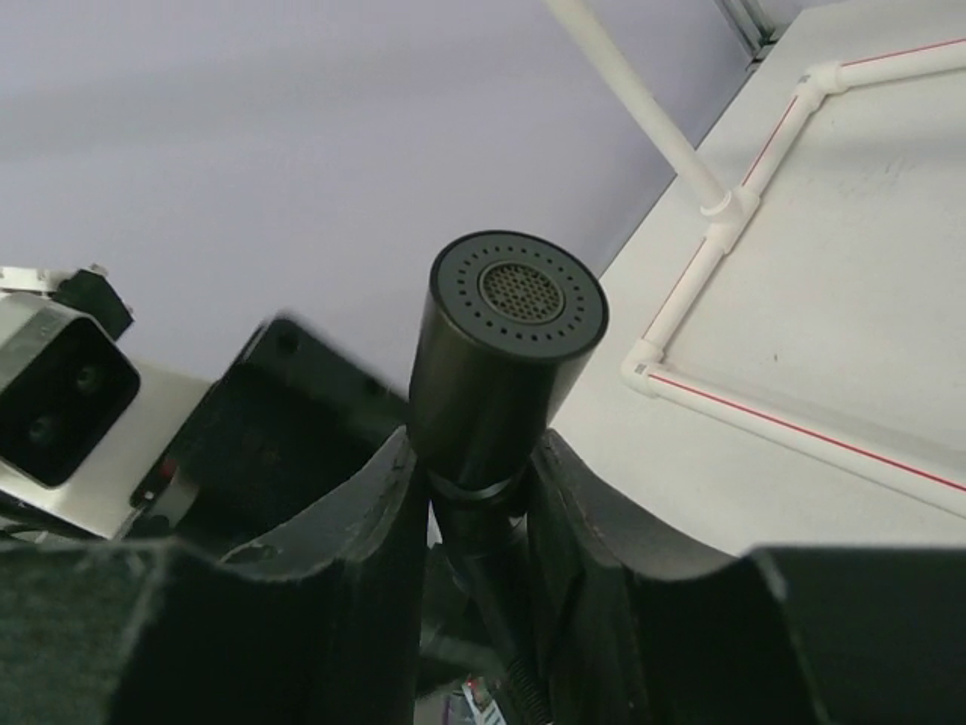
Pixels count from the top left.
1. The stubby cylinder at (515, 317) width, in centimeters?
Something like 2.7 cm.
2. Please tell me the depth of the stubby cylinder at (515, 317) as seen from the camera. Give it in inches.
The stubby cylinder at (515, 317) sits about 3.6 in away.
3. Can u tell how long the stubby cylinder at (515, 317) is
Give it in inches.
I'd guess 1.9 in.
